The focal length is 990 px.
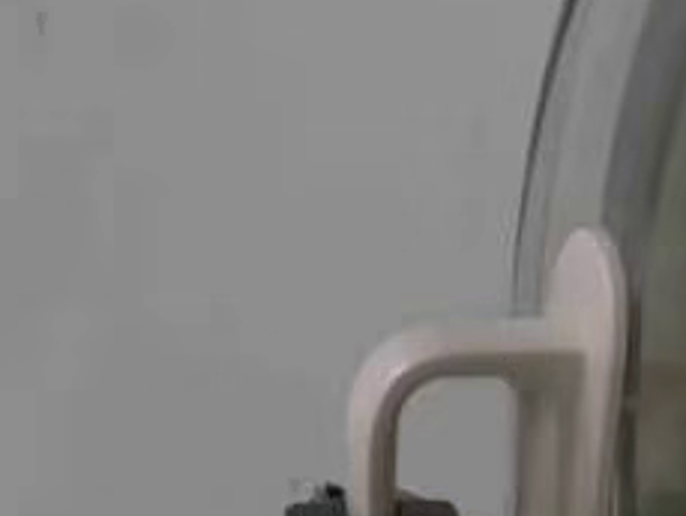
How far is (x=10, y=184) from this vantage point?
48.6 centimetres

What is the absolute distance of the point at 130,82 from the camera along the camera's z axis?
0.486 metres

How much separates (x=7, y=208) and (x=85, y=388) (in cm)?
9.8

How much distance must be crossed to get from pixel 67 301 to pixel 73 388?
4.4 cm

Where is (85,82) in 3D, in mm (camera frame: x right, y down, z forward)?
(-128, -86, 485)

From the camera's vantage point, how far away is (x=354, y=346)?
1.627 feet

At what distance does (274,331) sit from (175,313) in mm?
50

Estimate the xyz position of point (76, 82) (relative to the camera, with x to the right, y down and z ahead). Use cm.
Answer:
(-13.2, -8.6, 48.5)

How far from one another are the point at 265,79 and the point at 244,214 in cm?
6.7

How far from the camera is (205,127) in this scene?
1.602 feet

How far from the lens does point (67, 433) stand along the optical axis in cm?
49.2

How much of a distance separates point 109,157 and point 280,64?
3.79 inches

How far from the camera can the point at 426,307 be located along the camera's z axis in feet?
1.627

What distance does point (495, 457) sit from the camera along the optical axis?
1.642 ft

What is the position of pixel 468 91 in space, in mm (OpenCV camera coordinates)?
(62, -82, 492)

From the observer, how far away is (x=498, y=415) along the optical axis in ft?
1.644

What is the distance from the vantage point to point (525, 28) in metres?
0.492

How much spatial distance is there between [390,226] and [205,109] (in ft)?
0.357
